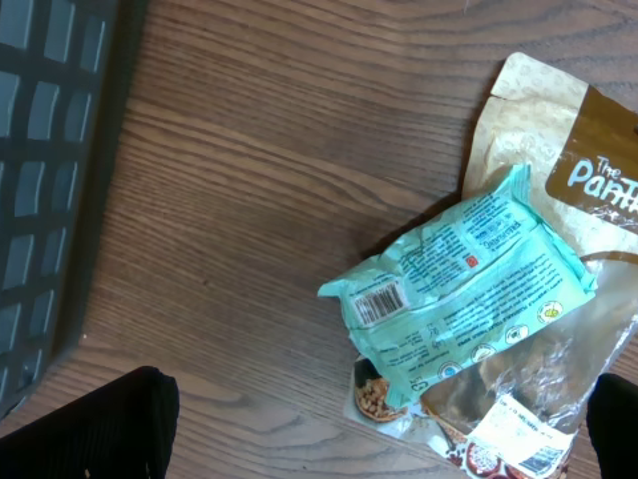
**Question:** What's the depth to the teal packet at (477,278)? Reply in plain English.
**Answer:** The camera sees the teal packet at (477,278) at a depth of 21.4 centimeters.

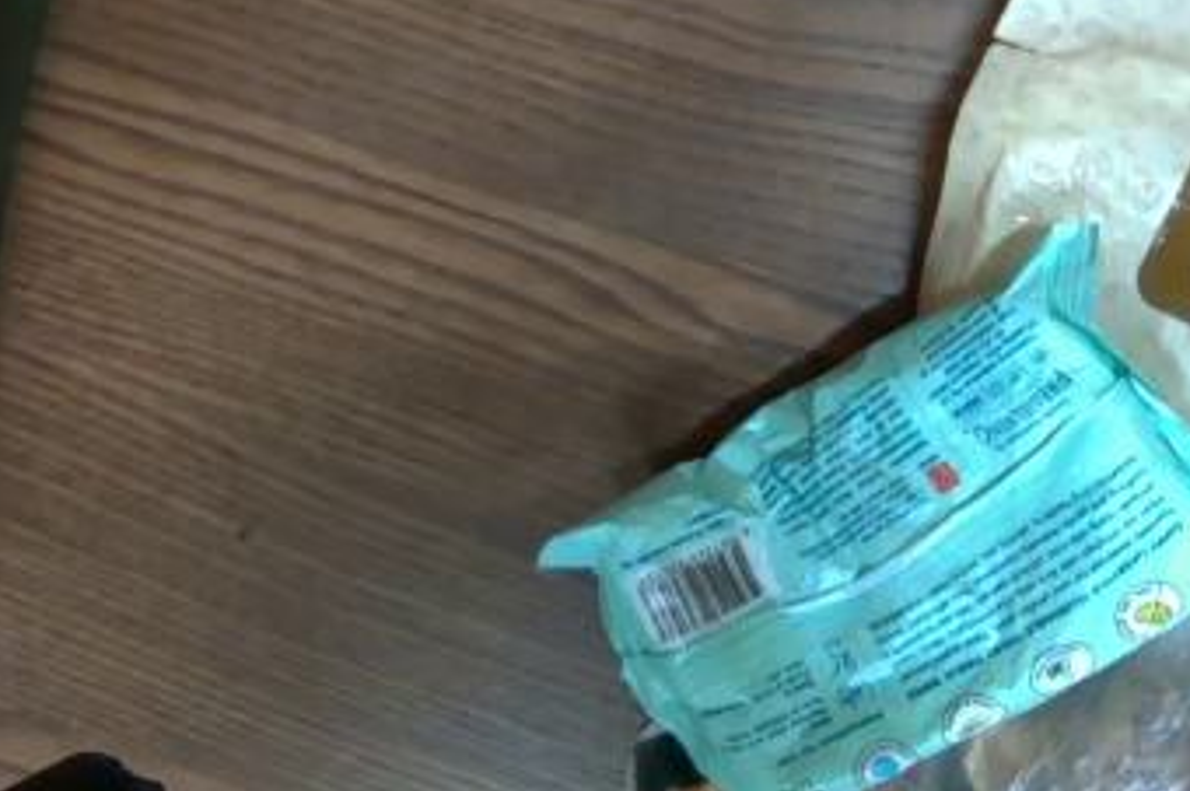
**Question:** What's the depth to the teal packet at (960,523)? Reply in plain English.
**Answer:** The camera sees the teal packet at (960,523) at a depth of 21.4 centimeters.

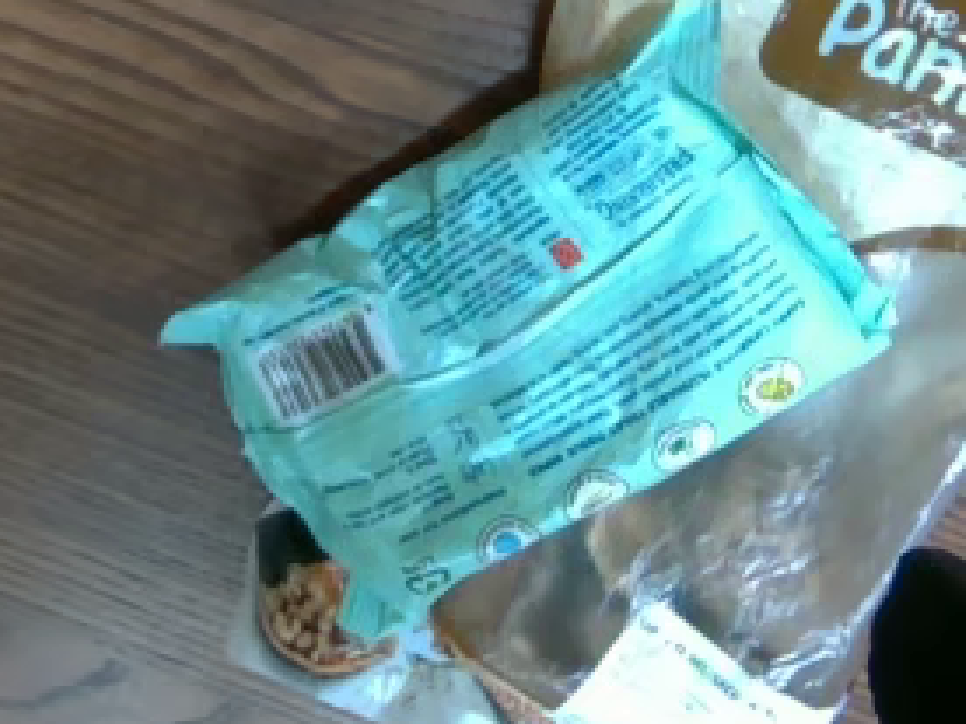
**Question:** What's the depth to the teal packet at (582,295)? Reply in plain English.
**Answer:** The camera sees the teal packet at (582,295) at a depth of 21.4 centimeters.

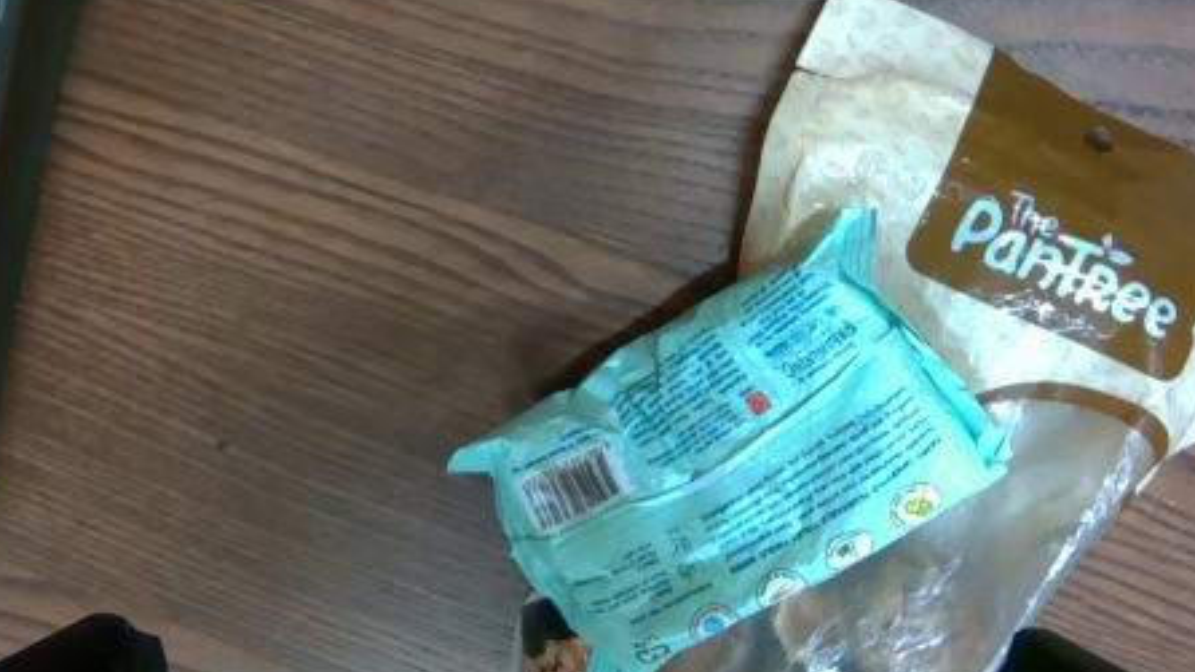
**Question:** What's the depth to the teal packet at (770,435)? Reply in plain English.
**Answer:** The camera sees the teal packet at (770,435) at a depth of 21.4 centimeters.

